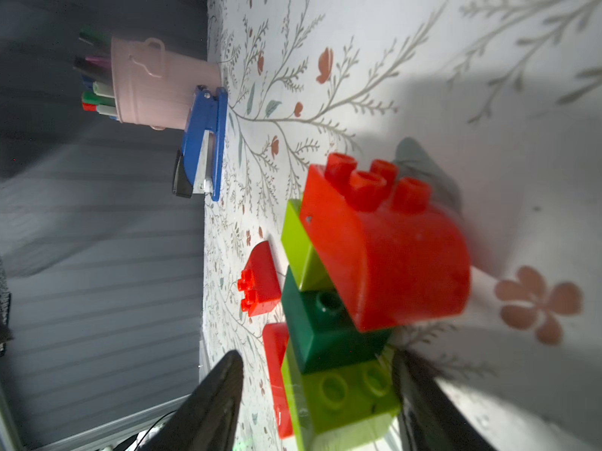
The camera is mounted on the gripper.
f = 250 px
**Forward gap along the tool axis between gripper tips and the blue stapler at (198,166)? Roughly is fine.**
Approximately 28 centimetres.

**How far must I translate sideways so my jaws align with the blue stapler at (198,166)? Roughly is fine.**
Maybe 17 centimetres to the left.

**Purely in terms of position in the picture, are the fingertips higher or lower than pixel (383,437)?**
The fingertips are higher in the picture.

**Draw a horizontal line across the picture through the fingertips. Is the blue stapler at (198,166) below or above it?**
In the picture, the blue stapler at (198,166) is above the fingertips.

